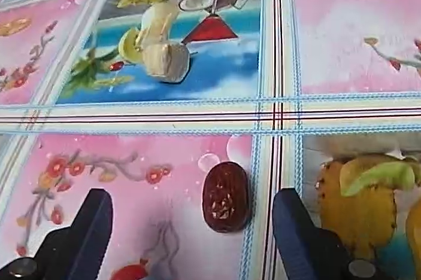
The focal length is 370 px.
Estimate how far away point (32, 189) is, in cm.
17.9
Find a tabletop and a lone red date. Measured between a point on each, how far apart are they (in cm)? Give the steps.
Tabletop: at (374, 45), depth ≈ 18.9 cm
Lone red date: at (225, 197), depth ≈ 13.7 cm
Offset in the image plane ≈ 11.4 cm
Depth offset = 18.9 - 13.7 = 5.2 cm
Distance = √(offset in the image plane² + depth offset²) = √(11.4² + 5.2²) = 12.5 cm
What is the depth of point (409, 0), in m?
0.207
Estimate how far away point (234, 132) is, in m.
0.175
